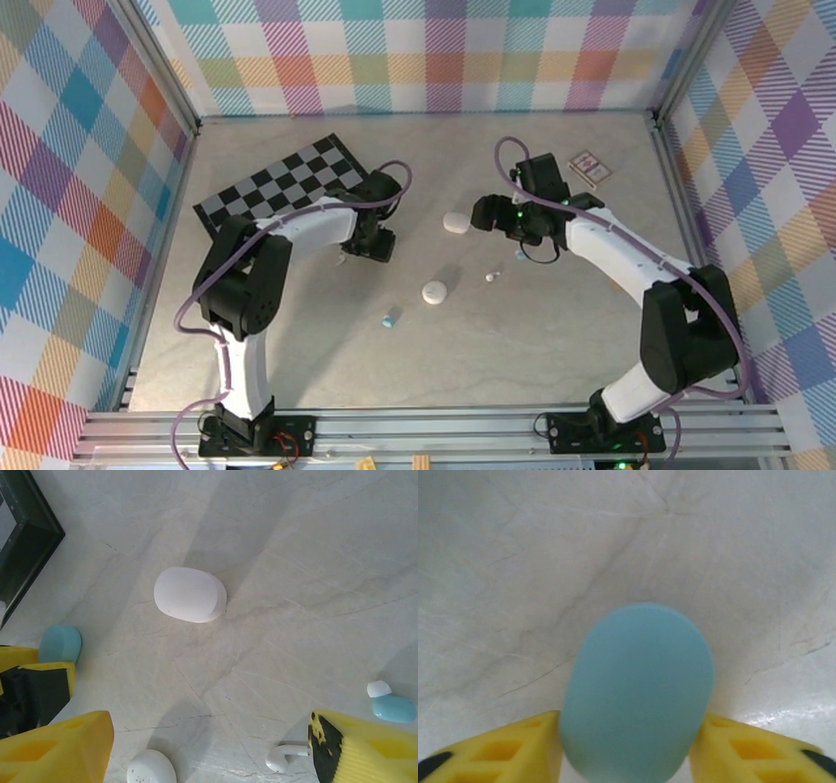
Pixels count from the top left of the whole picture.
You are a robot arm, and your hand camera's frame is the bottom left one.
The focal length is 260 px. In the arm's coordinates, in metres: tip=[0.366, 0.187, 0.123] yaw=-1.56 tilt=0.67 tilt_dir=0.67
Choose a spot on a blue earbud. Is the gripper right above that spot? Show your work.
Blue earbud: pixel (393, 708)
Spot straight below the gripper: (274, 681)
Offset right in the image ≈ 0.072 m
Offset up in the image ≈ -0.011 m
Image right, in the arm's axes = (cos(yaw), sin(yaw)) = (cos(-1.56), sin(-1.56)) = (0.011, -1.000)
Image up, in the arm's axes = (-sin(yaw), cos(yaw)) = (1.000, 0.011)
Move = offset right × image right + offset up × image up = 0.072 × (0.011, -1.000) + (-0.011) × (1.000, 0.011) = (-0.010, -0.072) m
Target = tip + move = (0.366, 0.187) + (-0.010, -0.072) = (0.356, 0.115) m
Length of the move = √((-0.010)² + (-0.072)²) = 0.073 m
Lined up (within 0.02 m)? 0.073 ≥ 0.02, so no
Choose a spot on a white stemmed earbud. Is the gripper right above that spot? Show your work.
White stemmed earbud: pixel (281, 756)
Spot straight below the gripper: (274, 681)
Offset right in the image ≈ 0.004 m
Offset up in the image ≈ -0.053 m
Image right, in the arm's axes = (cos(yaw), sin(yaw)) = (cos(-1.56), sin(-1.56)) = (0.011, -1.000)
Image up, in the arm's axes = (-sin(yaw), cos(yaw)) = (1.000, 0.011)
Move = offset right × image right + offset up × image up = 0.004 × (0.011, -1.000) + (-0.053) × (1.000, 0.011) = (-0.053, -0.005) m
Target = tip + move = (0.366, 0.187) + (-0.053, -0.005) = (0.313, 0.182) m
Length of the move = √((-0.053)² + (-0.005)²) = 0.053 m
Lined up (within 0.02 m)? 0.053 ≥ 0.02, so no
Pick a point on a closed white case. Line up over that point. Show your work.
Closed white case: pixel (190, 595)
Spot straight below the gripper: (274, 681)
Offset right in the image ≈ -0.056 m
Offset up in the image ≈ 0.066 m
Image right, in the arm's axes = (cos(yaw), sin(yaw)) = (cos(-1.56), sin(-1.56)) = (0.011, -1.000)
Image up, in the arm's axes = (-sin(yaw), cos(yaw)) = (1.000, 0.011)
Move = offset right × image right + offset up × image up = -0.056 × (0.011, -1.000) + 0.066 × (1.000, 0.011) = (0.065, 0.057) m
Target = tip + move = (0.366, 0.187) + (0.065, 0.057) = (0.431, 0.244) m
Length of the move = √(0.065² + 0.057²) = 0.086 m
Lined up before moving (within 0.02 m)? 0.086 ≥ 0.02, so no
